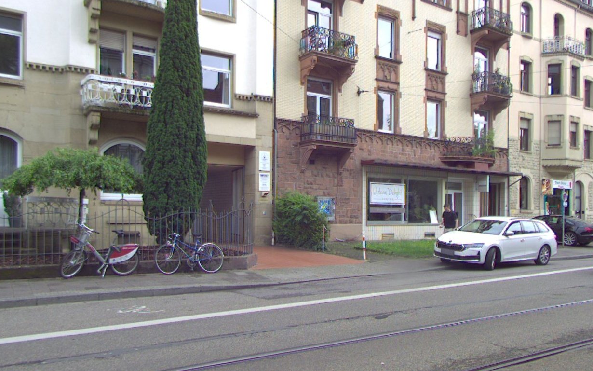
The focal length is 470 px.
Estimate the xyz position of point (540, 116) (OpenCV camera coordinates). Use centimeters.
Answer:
(1544, -414, 3097)

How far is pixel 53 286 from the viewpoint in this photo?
27.6 ft

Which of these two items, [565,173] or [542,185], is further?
[565,173]

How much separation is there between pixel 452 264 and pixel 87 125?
12103 millimetres

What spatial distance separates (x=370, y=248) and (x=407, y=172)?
27.0 feet

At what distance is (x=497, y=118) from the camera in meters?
28.8

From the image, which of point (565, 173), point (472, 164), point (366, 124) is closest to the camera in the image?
point (366, 124)

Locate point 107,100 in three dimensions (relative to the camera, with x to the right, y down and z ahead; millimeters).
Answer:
(-6342, -2744, 15829)

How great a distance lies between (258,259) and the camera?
43.7 ft

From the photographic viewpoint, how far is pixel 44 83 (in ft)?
49.7

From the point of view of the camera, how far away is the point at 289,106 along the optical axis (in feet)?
67.0

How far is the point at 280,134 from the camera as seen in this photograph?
66.1ft

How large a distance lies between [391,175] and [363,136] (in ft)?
14.5

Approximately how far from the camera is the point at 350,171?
22.1 metres

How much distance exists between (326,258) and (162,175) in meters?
5.48

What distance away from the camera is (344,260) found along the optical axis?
45.6ft

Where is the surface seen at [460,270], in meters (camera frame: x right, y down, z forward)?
(4.35, 2.18, 12.73)

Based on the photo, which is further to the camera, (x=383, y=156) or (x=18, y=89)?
(x=383, y=156)

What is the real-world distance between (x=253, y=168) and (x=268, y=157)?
83 cm

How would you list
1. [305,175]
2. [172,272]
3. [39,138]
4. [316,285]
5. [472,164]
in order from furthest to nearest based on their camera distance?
[472,164] > [305,175] > [39,138] > [172,272] > [316,285]

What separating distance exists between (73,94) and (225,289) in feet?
31.5

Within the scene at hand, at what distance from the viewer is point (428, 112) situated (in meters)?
25.7

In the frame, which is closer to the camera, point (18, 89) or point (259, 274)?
point (259, 274)
